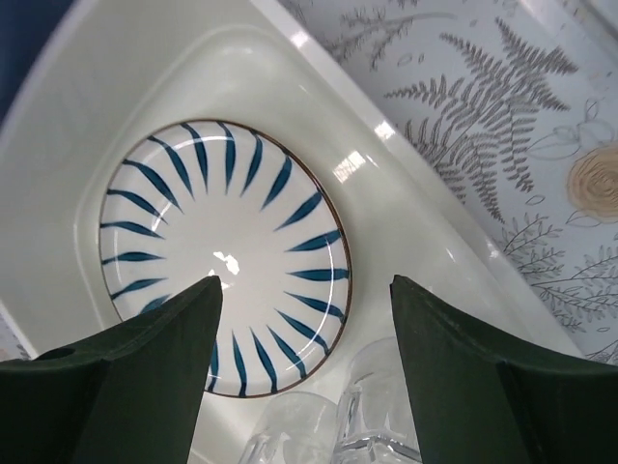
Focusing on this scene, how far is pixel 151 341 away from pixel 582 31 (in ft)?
0.785

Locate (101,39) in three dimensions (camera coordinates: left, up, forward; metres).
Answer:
(0.113, 0.108, 0.205)

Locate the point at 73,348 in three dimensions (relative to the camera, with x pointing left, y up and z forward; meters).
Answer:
(0.049, -0.023, 0.079)

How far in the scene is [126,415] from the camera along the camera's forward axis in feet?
0.240

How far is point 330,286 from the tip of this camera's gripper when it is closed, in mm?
102

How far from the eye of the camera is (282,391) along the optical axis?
27.4cm

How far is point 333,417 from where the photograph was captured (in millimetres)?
266

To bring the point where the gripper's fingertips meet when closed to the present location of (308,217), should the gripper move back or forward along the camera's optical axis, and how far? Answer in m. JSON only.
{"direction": "forward", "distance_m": 0.095}

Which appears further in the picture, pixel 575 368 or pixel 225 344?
pixel 225 344

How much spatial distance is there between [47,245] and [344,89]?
26.3cm

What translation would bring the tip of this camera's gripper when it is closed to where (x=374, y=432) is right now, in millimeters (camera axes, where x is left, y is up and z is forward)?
(-33, -77, 36)

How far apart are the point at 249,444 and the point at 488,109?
0.938 ft

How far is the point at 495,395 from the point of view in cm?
6.7

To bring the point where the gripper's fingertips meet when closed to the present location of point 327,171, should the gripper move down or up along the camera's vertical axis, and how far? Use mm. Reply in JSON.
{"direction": "up", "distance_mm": 59}

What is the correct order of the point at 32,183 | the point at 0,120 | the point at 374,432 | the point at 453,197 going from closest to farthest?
1. the point at 453,197
2. the point at 374,432
3. the point at 0,120
4. the point at 32,183

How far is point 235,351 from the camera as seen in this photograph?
288 millimetres

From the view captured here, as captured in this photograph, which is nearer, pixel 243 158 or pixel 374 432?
pixel 374 432

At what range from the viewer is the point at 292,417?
0.270m

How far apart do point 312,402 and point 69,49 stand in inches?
10.49

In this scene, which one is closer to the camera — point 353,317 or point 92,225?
point 353,317

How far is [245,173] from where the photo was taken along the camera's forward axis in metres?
0.253

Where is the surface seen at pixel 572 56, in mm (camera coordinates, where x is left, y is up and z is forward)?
(-135, 92, 192)

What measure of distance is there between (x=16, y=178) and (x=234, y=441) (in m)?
0.250

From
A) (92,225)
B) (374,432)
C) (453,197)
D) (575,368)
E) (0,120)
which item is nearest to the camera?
(575,368)

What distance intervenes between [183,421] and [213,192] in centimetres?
18.2

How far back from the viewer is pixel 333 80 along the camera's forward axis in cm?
15.2

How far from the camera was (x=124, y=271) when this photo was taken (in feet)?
0.993
